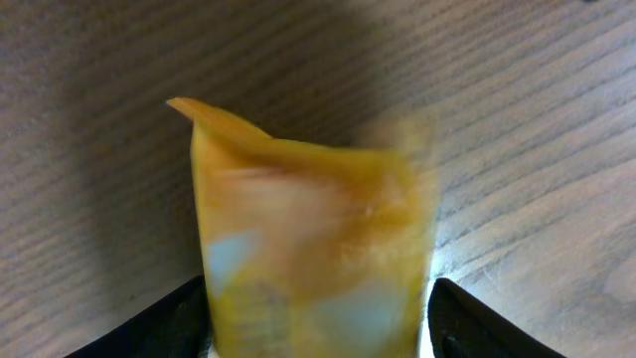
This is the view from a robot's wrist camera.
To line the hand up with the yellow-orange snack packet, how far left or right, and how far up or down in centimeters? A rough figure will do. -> left: 0, then up: 3
